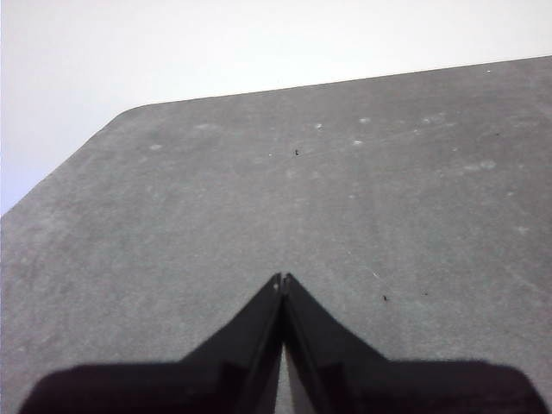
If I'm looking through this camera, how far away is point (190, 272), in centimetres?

Around 32.6 cm.

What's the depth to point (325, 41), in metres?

Roughly 0.676 m.

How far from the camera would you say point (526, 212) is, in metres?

It's roughly 0.327 m from the lens.

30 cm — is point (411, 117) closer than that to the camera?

no

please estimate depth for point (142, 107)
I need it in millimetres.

The depth is 758 mm.

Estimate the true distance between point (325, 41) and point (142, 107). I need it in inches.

I get 14.4 in.

